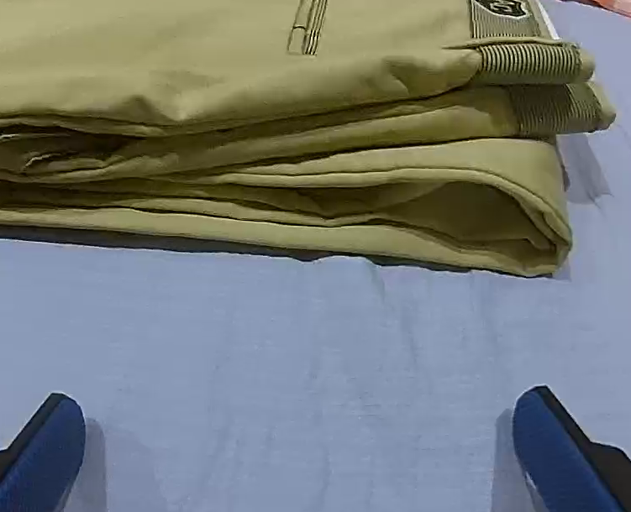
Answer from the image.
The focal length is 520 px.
1. The spot at (581, 468) — depth? Report lengths in inches.
3.1 inches
2. Work out whether the spot at (62, 260) or the spot at (590, 51) is the more distant one.
the spot at (590, 51)
3. How far does the camera sit from the spot at (629, 165)? Report lengths in inches.
7.2 inches
